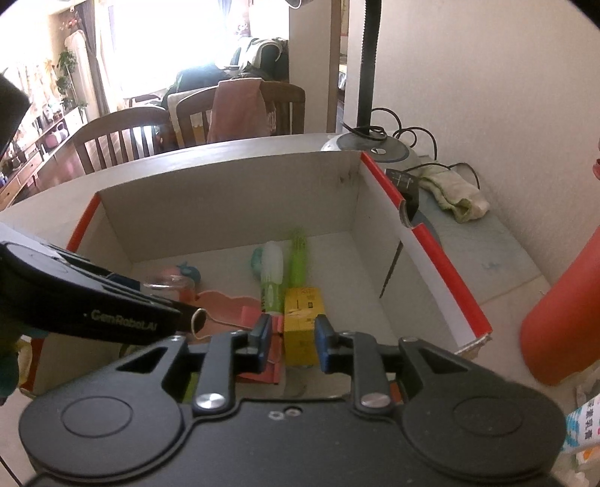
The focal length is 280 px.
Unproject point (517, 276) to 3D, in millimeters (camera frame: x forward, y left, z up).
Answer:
(279, -290, -27)

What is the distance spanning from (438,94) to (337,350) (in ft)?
2.047

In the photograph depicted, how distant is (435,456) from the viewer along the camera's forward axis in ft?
0.120

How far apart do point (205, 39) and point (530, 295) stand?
4.797m

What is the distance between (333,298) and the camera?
266 mm

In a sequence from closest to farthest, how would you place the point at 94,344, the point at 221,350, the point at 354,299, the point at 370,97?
the point at 221,350 < the point at 94,344 < the point at 354,299 < the point at 370,97

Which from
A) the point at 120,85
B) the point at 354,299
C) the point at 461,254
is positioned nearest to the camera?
the point at 354,299

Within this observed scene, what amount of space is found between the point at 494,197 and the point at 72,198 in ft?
2.649

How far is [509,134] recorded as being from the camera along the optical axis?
1.108 ft

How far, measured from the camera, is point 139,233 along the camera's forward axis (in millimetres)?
270

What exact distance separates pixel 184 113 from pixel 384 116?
64.5 centimetres

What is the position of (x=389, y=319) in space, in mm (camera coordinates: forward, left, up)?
(241, -86, -58)

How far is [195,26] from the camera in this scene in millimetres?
2982

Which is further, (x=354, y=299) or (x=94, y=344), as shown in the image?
(x=354, y=299)

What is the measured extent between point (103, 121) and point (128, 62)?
12.956 ft

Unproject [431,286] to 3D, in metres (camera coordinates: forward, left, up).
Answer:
(0.167, -0.089, -0.019)

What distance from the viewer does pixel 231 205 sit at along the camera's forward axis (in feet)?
0.901

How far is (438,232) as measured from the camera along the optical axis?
1.098 ft

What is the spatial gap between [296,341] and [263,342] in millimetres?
84

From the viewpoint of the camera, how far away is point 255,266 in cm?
27.1

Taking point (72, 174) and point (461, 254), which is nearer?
point (461, 254)

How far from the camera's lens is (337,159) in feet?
0.852
